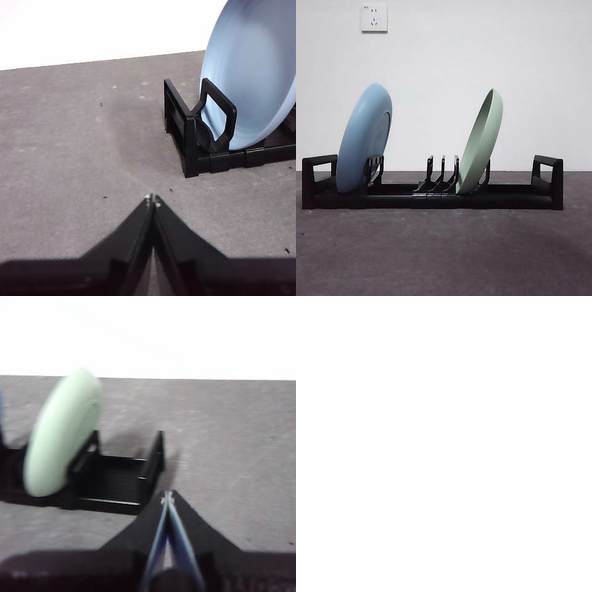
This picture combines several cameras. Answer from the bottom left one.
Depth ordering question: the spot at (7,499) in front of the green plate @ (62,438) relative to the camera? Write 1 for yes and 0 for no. 0
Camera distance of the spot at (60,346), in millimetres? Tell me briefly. Along the camera's viewing axis, the spot at (60,346) is 851mm out.
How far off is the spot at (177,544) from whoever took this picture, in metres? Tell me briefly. The camera is separated from the spot at (177,544) by 0.099m.
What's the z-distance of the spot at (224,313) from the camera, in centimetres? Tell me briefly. Looking through the camera, the spot at (224,313) is about 69.9cm away.
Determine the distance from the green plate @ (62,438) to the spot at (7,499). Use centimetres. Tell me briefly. The estimated distance from the spot at (7,499) to the green plate @ (62,438) is 18.3cm.
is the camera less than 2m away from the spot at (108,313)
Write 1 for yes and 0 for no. 1
